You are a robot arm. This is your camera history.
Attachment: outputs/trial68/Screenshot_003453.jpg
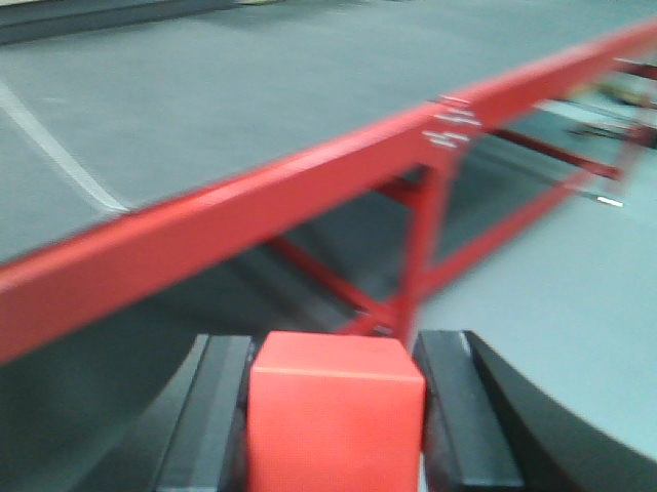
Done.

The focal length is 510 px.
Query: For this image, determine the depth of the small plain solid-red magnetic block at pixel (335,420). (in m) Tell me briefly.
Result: Roughly 0.10 m.
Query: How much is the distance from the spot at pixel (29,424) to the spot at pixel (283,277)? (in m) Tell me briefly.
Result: About 0.85 m apart.
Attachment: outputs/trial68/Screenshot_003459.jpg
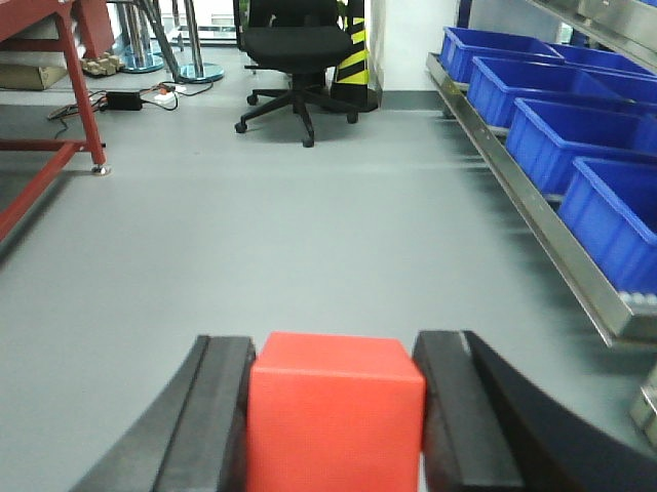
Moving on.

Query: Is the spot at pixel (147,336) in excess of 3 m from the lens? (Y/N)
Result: N
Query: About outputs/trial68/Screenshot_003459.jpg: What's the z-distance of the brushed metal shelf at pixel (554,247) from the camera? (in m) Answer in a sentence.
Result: Its depth is about 1.31 m.
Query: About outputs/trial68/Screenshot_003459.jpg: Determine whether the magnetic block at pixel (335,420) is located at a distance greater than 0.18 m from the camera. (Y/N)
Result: N
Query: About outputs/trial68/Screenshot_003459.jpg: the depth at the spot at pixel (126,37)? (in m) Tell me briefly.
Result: 3.55 m, roughly.
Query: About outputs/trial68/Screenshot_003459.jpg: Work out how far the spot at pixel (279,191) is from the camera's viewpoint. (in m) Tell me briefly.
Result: Looks like 2.11 m.
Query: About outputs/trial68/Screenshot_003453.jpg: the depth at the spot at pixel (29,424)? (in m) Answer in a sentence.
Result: I'd estimate 1.36 m.
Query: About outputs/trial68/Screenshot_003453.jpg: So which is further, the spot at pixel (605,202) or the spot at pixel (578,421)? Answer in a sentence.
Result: It's the spot at pixel (605,202).
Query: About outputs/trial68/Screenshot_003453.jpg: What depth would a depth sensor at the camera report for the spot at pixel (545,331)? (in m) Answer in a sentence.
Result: The spot at pixel (545,331) sits about 1.49 m away.
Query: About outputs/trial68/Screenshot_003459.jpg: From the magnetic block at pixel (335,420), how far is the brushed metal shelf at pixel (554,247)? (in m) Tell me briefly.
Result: About 1.35 m, straight-line.
